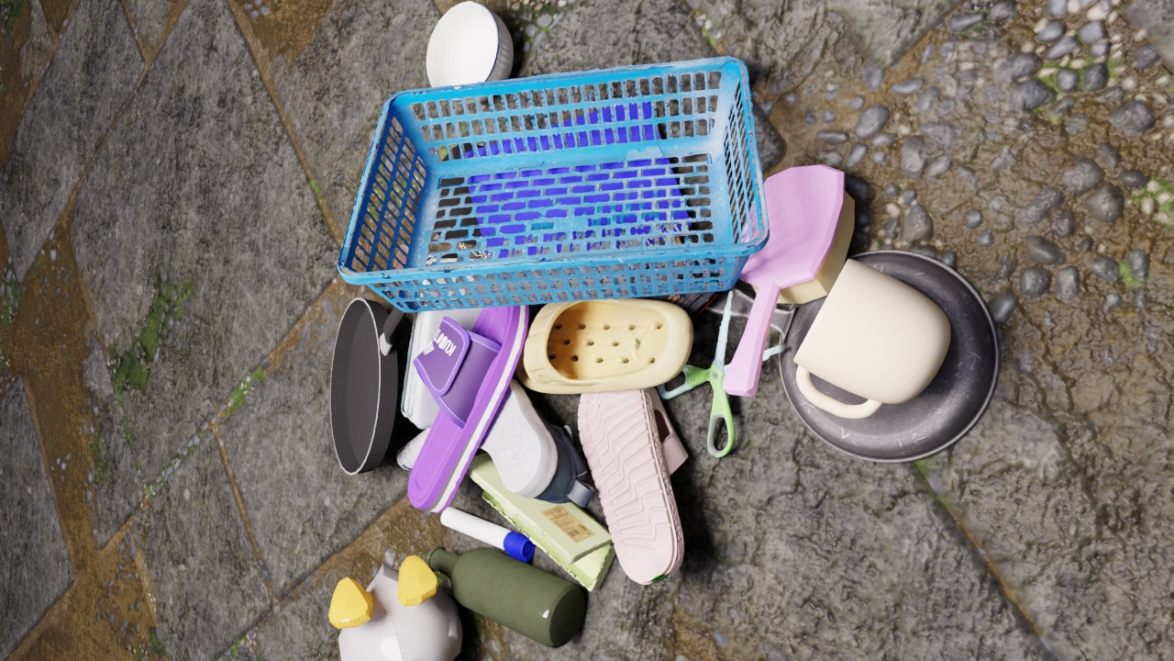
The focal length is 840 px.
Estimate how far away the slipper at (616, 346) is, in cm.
86.8
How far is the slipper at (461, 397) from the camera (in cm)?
92.9
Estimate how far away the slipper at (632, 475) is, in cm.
86.0
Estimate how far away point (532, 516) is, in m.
0.90
